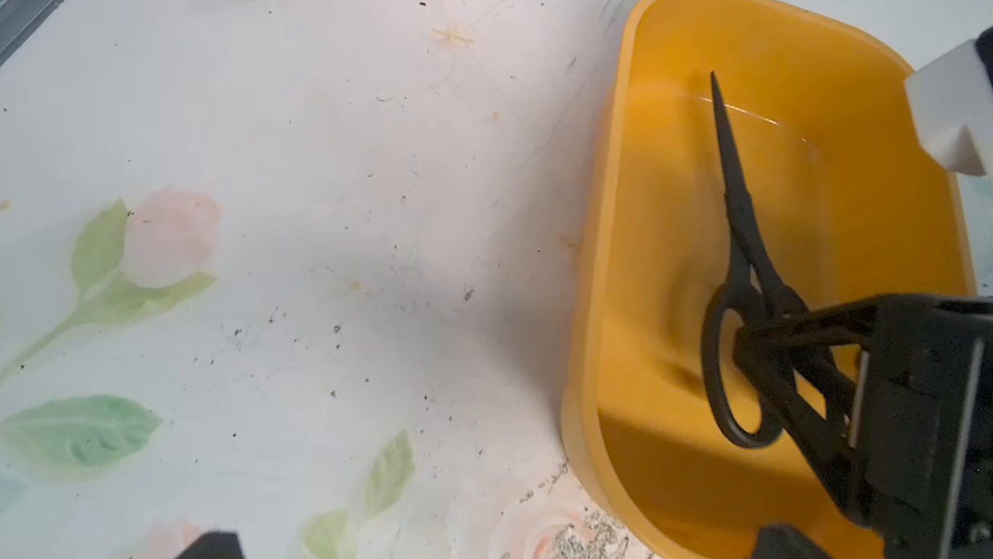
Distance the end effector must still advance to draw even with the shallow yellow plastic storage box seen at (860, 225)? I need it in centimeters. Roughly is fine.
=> about 19 centimeters
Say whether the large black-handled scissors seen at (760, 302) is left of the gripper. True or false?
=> false
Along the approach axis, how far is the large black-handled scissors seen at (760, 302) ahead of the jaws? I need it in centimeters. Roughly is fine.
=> about 14 centimeters
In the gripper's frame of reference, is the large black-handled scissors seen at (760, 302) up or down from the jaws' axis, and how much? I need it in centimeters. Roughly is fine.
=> 5 centimeters down
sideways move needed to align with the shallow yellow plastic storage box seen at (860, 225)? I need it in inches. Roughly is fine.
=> 7 inches to the right
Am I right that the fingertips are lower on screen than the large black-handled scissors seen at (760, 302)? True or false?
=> true
